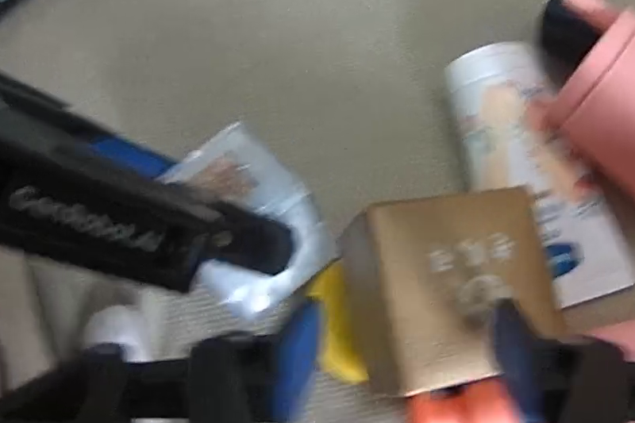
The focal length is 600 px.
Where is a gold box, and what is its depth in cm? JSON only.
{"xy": [424, 264], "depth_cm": 18.2}
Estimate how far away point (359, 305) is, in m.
0.199
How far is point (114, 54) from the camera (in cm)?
35.5
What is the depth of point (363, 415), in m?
0.225
